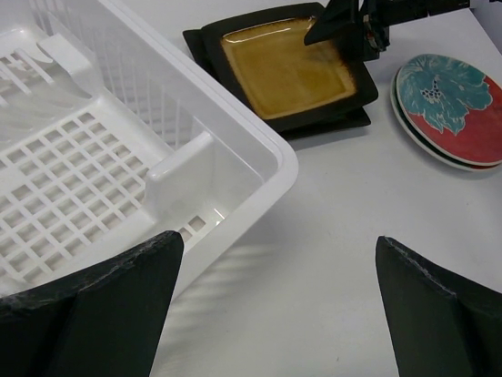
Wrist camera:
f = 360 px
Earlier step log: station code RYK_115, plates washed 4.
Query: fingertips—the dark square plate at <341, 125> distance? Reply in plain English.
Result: The distance from the fingertips to the dark square plate at <341, 125> is 14.5 in.
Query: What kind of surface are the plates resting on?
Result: They are resting on a plain, smooth white surface.
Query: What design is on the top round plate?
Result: It has a large flower design on it.
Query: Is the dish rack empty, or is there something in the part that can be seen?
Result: The visible part of the dish rack is empty.
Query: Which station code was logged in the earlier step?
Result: RYK_115
